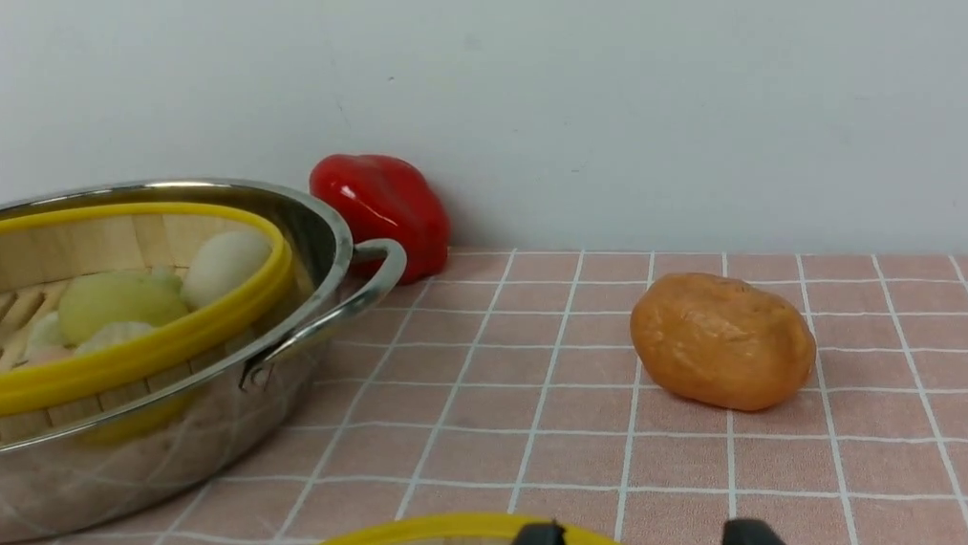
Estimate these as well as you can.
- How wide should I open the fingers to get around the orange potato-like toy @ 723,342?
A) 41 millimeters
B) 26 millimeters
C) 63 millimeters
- C) 63 millimeters
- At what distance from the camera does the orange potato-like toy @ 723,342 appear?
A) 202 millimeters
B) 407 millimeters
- B) 407 millimeters
